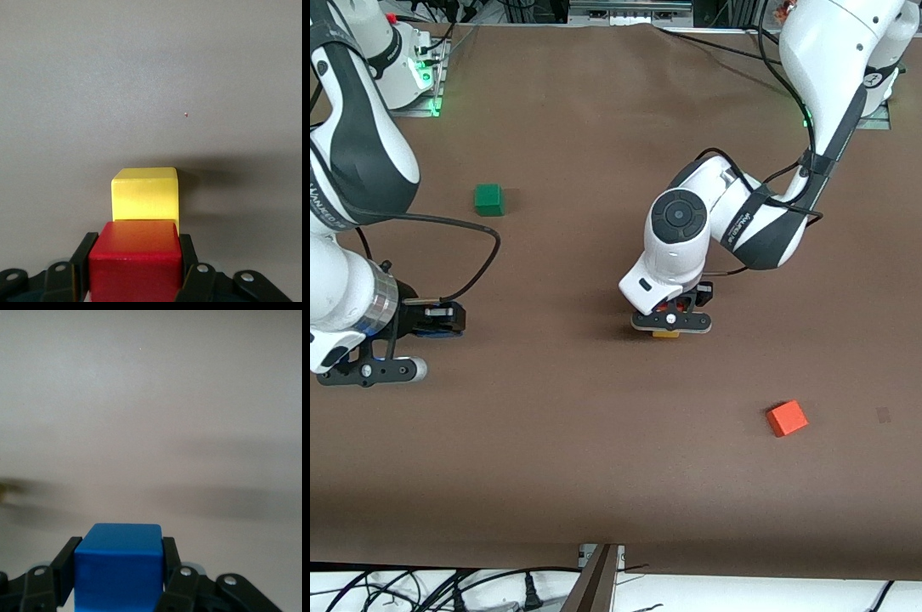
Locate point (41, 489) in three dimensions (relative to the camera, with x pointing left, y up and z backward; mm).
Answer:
(210, -55, -458)

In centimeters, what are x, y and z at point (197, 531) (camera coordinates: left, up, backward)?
(-8.3, -12.7, -44.3)

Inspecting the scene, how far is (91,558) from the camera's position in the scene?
133 mm

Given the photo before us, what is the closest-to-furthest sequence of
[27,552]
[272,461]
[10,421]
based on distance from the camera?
[272,461] < [10,421] < [27,552]

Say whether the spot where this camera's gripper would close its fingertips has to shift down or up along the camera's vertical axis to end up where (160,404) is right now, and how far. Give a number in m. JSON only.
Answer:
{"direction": "up", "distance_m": 0.152}

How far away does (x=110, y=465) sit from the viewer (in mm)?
433

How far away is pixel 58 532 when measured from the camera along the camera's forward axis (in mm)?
475

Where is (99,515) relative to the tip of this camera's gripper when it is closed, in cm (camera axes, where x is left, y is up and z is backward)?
(7.9, -4.3, -29.4)

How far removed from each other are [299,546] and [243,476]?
6.25 inches

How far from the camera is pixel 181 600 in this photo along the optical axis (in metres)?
0.09

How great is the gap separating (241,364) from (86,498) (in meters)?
0.34

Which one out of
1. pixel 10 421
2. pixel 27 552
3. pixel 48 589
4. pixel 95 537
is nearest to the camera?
pixel 48 589

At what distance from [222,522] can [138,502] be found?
6.03 inches

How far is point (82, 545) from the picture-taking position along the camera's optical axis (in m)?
0.14

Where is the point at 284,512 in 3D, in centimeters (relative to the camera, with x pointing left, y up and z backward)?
(-22.4, -8.8, -41.9)

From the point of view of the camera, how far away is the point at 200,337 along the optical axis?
1.221 ft

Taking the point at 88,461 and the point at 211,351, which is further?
the point at 88,461

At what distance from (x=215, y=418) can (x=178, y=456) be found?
8.6 centimetres

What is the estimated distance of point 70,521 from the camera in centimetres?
46.6

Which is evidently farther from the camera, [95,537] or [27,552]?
[27,552]

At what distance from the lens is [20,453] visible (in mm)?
446

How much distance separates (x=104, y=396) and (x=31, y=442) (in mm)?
164

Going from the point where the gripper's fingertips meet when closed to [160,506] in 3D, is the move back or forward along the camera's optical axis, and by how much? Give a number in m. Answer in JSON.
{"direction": "forward", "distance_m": 0.277}

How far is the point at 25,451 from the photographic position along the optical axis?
17.49 inches

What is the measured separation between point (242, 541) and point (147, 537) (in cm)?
34.1

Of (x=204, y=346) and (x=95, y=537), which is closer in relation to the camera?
(x=95, y=537)

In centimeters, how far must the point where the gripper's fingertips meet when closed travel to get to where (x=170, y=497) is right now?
27.6
